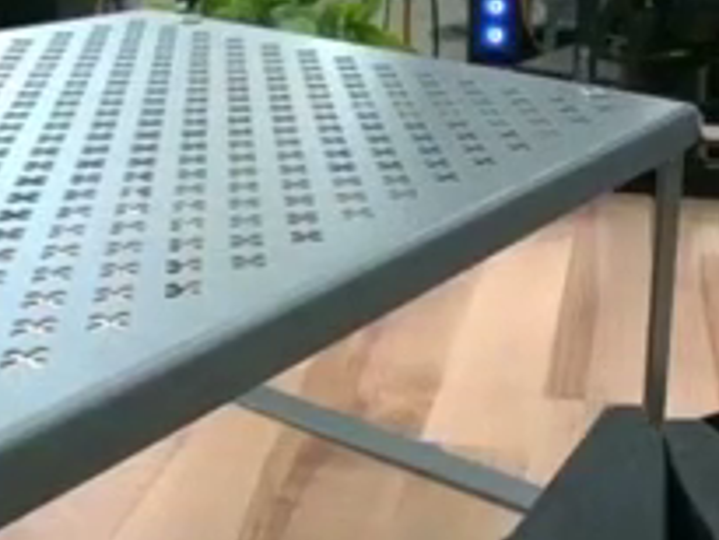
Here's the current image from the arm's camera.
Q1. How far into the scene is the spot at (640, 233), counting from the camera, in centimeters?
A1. Its depth is about 65.1 centimeters.

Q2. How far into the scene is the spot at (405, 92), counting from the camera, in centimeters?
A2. Its depth is about 34.6 centimeters.

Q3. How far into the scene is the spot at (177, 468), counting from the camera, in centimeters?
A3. Its depth is about 45.6 centimeters.

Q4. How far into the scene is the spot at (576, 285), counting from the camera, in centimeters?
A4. Its depth is about 59.0 centimeters.

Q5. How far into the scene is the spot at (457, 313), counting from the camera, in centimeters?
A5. Its depth is about 56.6 centimeters.

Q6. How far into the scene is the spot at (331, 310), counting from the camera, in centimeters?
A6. Its depth is about 22.1 centimeters.

